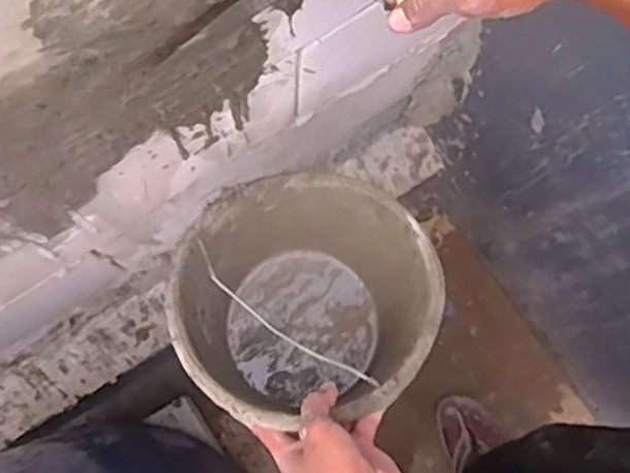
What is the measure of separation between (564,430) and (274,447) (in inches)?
18.76

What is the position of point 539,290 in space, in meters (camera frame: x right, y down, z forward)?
(0.394, 0.095, 1.242)

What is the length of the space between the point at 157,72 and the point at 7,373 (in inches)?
29.38

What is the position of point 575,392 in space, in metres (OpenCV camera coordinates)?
(0.509, 0.305, 1.383)

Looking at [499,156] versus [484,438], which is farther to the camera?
[484,438]

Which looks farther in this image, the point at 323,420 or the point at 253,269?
the point at 253,269

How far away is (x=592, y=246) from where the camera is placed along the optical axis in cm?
98.8

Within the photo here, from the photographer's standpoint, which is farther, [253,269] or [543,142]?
[543,142]

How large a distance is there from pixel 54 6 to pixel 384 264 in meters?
0.441

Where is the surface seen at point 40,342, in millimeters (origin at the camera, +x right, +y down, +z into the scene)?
(-420, 162, 1044)

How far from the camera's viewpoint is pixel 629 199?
0.851 metres

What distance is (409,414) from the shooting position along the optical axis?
1385 mm

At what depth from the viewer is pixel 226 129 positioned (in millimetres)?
719

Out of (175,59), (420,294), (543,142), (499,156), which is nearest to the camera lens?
(175,59)

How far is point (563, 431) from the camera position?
35.36 inches

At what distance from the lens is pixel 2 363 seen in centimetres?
103.1

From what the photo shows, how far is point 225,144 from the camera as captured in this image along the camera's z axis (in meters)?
0.751

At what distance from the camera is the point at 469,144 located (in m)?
1.137

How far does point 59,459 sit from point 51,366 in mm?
146

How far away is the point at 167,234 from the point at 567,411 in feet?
2.933

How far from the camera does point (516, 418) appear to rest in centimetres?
138.1

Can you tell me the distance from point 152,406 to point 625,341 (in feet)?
2.826

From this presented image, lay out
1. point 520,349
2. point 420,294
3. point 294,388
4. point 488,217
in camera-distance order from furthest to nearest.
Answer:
1. point 520,349
2. point 488,217
3. point 294,388
4. point 420,294
